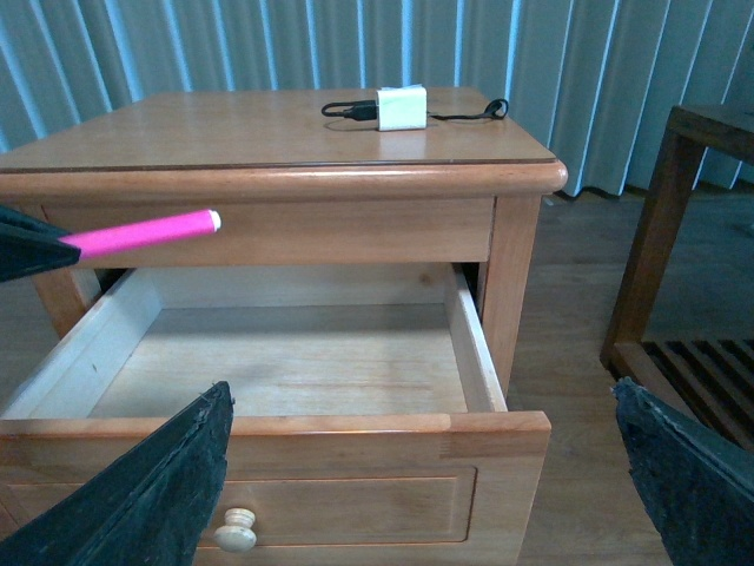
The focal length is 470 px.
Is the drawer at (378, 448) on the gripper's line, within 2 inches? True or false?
False
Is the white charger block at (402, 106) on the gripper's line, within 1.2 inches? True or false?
True
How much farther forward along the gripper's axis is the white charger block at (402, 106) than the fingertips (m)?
0.397 meters
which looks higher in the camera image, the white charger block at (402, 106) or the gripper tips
The white charger block at (402, 106)
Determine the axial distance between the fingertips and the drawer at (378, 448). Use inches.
4.3 inches
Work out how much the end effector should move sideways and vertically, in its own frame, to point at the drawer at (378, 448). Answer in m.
0.008 meters to the left; 0.141 meters down
